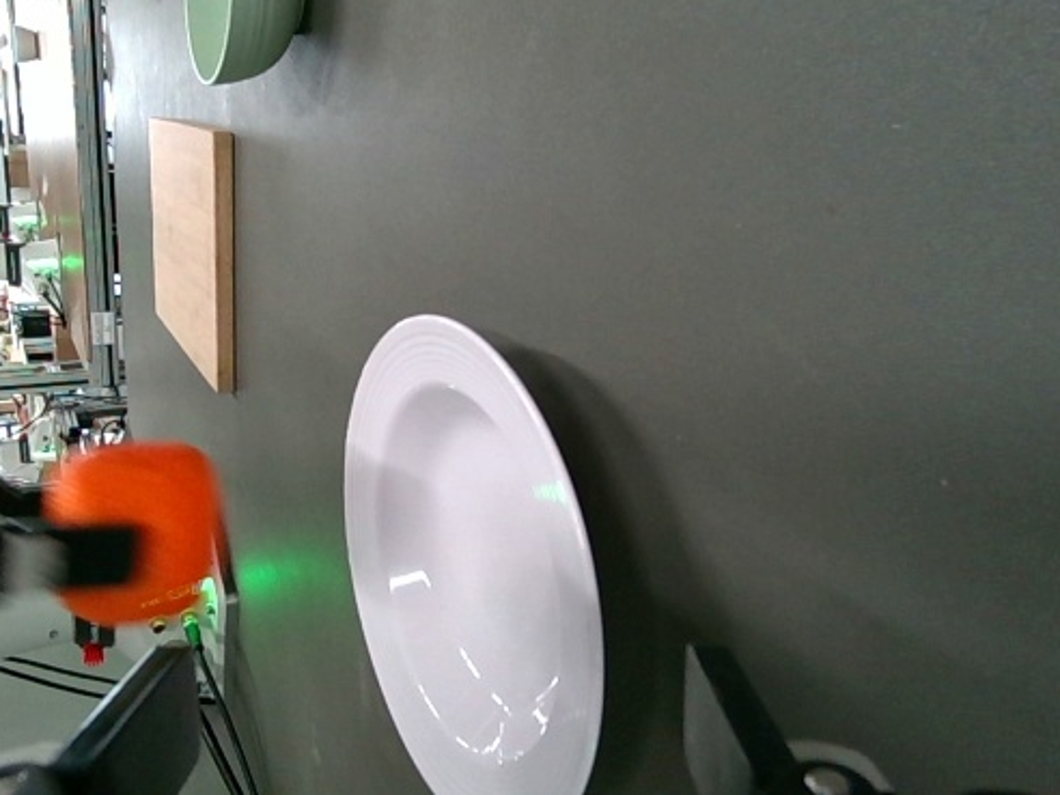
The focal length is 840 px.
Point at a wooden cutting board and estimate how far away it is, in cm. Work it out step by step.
Position in the image: (188, 156)
Edges: (191, 123), (191, 358)
Size in the image = 358 - 123 = 235 px
Real size: about 23.6 cm
Depth = focal length * real size / size in the image = 840 * 23.6 / 235 = 84.4 cm
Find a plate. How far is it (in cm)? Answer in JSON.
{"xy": [470, 565], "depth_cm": 38.6}
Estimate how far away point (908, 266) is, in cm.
19.9
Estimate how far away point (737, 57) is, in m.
0.238
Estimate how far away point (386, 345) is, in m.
0.380
